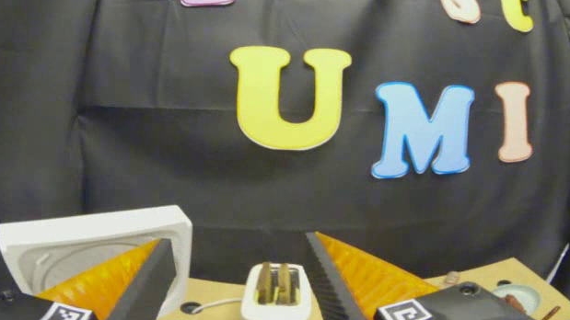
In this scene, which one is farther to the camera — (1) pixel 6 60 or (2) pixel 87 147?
(2) pixel 87 147

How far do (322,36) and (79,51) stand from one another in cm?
84.1

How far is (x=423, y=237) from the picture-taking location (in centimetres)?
92.5

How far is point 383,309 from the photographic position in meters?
0.089

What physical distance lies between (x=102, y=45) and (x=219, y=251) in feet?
2.984

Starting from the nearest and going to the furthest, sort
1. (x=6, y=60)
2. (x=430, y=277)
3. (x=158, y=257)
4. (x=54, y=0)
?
(x=158, y=257), (x=6, y=60), (x=54, y=0), (x=430, y=277)

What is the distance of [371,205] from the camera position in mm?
899

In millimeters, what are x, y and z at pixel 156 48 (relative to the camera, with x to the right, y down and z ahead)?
(-413, -406, 818)

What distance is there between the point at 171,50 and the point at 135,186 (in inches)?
20.64

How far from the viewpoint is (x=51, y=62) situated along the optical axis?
0.663m

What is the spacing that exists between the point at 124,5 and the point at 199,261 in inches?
42.13

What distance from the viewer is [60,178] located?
76.6 centimetres

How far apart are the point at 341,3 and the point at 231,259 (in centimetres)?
102.4

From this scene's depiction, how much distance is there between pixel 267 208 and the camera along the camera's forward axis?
0.894 metres

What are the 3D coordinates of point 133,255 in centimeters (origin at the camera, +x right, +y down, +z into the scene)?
(-7.3, 5.8, 12.7)

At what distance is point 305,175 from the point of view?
876 millimetres

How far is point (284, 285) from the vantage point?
0.597 meters

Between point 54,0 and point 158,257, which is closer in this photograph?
point 158,257

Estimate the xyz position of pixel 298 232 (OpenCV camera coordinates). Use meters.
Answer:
(0.050, 0.262, 0.912)

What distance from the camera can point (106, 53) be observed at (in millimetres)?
809

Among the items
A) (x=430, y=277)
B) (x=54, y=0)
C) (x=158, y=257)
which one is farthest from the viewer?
(x=430, y=277)

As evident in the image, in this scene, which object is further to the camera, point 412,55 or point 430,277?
point 430,277

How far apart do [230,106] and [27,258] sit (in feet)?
2.359
